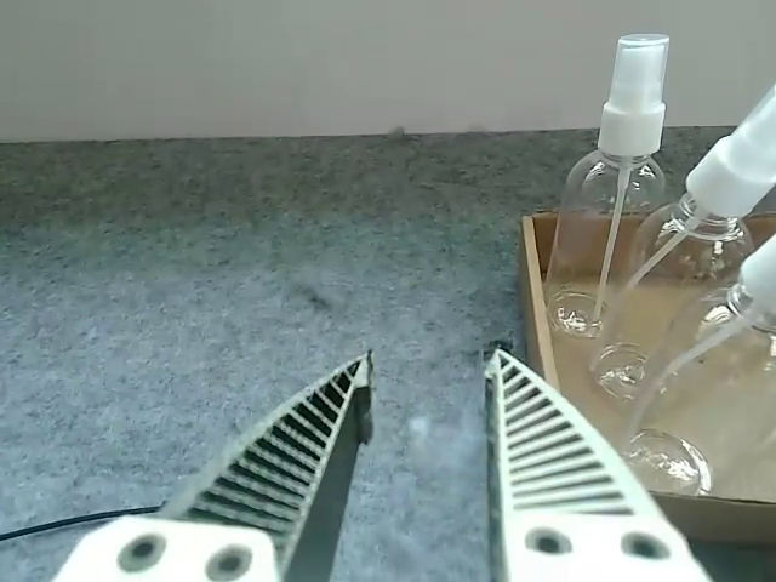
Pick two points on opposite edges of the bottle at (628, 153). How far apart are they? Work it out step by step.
Physical size ≈ 14.1 cm
Edge pixels: (562, 332), (667, 51)
Size in the image = √((667 − 562)² + (332 − 51)²) = 300 px
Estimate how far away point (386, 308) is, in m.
0.304
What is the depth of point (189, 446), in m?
0.249
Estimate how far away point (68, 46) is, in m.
0.409
